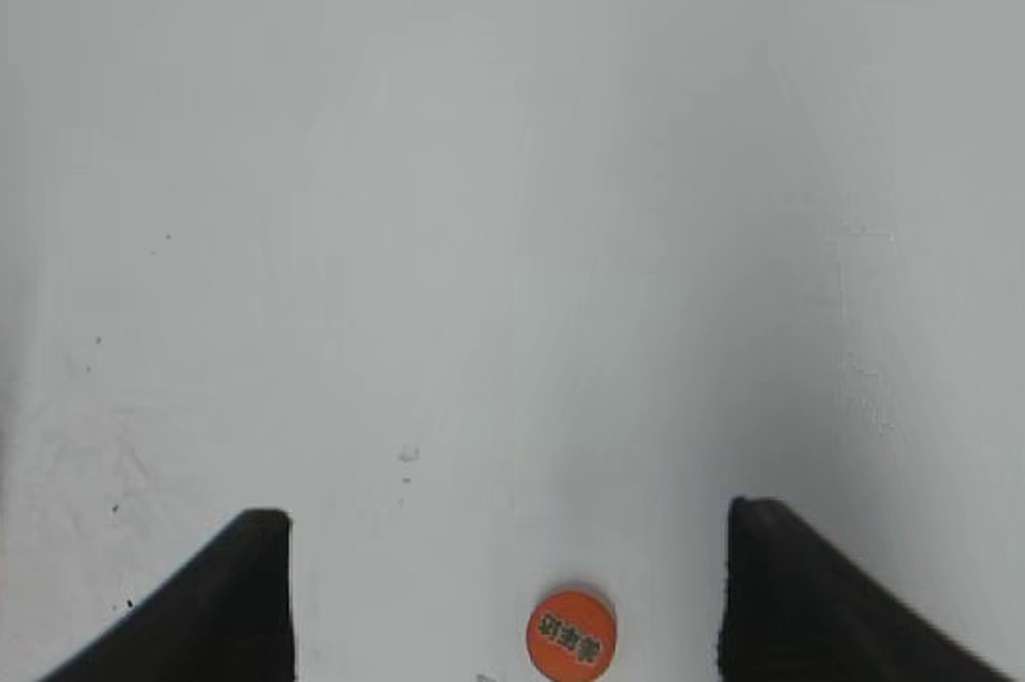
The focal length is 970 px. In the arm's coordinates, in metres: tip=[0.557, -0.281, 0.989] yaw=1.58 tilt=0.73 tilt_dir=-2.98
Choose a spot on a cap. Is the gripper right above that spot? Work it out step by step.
Cap: at (572, 635)
Going straight down, the gripper lands at: (583, 635)
Error right in the image ≈ -0.003 m
Error up in the image ≈ 0.000 m
Image right, in the arm's axes = (cos(yaw), sin(yaw)) = (cos(1.58), sin(1.58)) = (-0.009, 1.000)
Image up, in the arm's axes = (-sin(yaw), cos(yaw)) = (-1.000, -0.009)
Move = error right * image right + error up * image up = -0.003 * (-0.009, 1.000) + 0.000 * (-1.000, -0.009) = (0.000, -0.003) m
Goal = tip + move = (0.557, -0.281) + (0.000, -0.003) = (0.557, -0.284) m
Length of the move = sqrt(0.000^2 + (-0.003)^2) = 0.003 m
Lined up (within 0.02 m)? 0.003 < 0.02, so yes
